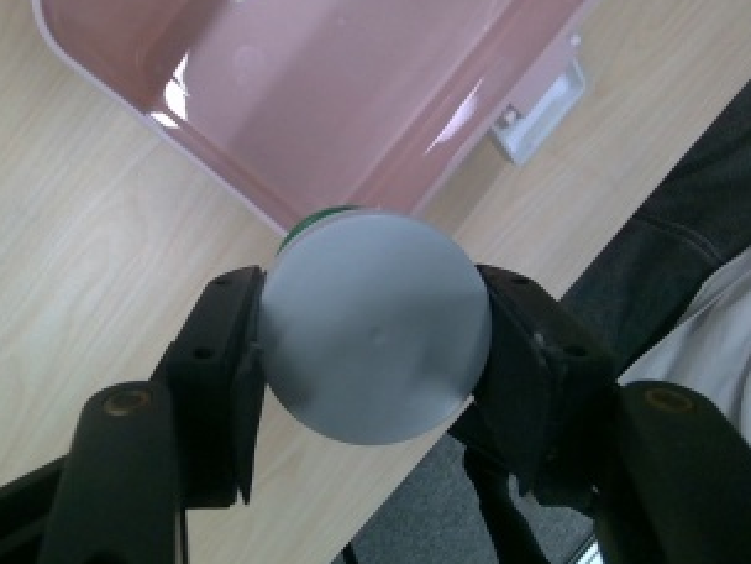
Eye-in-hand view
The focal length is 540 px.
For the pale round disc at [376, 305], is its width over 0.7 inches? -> yep
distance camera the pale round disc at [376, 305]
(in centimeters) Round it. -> around 9 centimeters
